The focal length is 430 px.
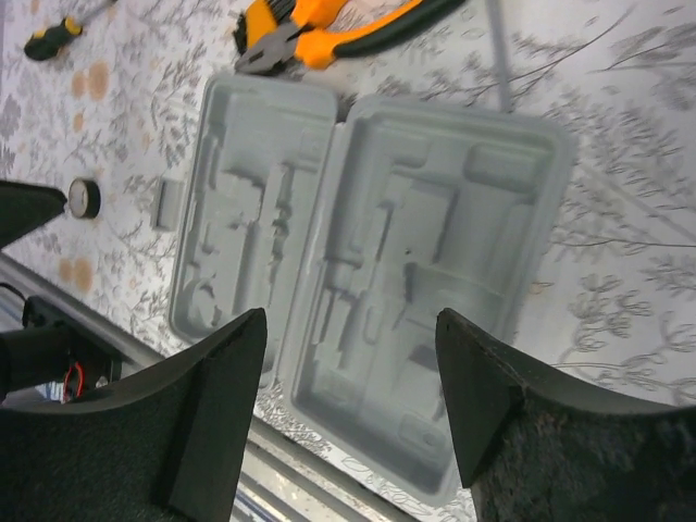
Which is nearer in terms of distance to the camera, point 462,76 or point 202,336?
point 462,76

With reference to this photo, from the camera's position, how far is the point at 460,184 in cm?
23.0

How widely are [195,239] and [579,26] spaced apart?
0.968 feet

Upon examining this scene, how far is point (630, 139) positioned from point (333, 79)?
17.2 centimetres

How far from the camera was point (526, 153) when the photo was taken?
21.1 cm

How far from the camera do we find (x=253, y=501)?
1.075ft

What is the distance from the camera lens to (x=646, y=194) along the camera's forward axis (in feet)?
0.61

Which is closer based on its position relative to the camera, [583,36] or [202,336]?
[583,36]

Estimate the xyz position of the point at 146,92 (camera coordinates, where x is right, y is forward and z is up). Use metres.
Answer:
(-0.185, 0.380, 0.156)

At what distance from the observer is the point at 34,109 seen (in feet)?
1.65

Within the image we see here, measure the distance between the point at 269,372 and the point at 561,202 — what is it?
0.714 ft

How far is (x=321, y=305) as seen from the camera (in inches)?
10.50

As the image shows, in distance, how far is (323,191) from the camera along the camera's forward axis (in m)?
0.27

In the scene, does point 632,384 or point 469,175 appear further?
point 469,175

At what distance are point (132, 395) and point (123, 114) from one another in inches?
16.06

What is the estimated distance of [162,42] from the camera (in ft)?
1.19

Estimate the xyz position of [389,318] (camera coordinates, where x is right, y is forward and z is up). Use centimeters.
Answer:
(2.3, 25.5, -3.1)

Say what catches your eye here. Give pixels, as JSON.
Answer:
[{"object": "small black ring", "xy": [84, 198]}]
